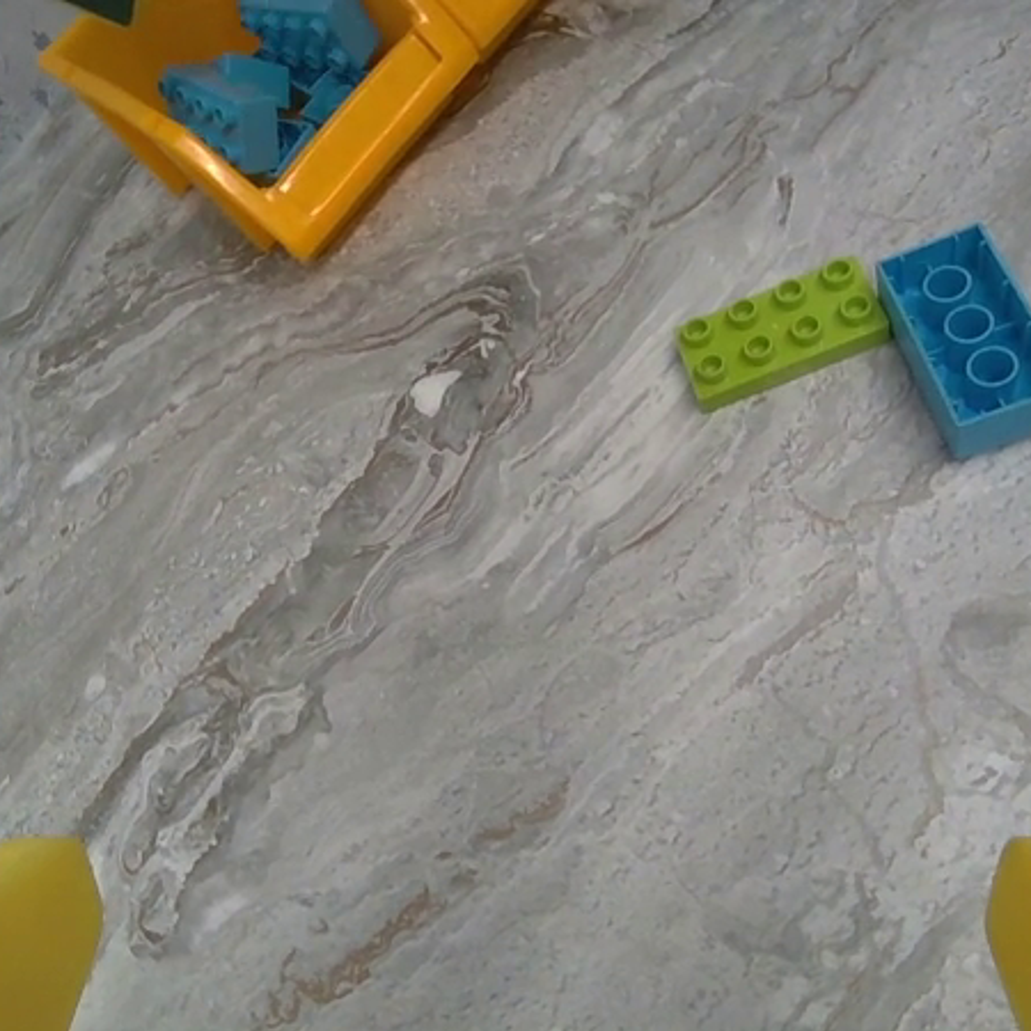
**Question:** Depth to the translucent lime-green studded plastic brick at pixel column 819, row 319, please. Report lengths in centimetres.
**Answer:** About 28.5 centimetres.

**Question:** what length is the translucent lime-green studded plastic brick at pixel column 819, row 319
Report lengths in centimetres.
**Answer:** About 6.2 centimetres.

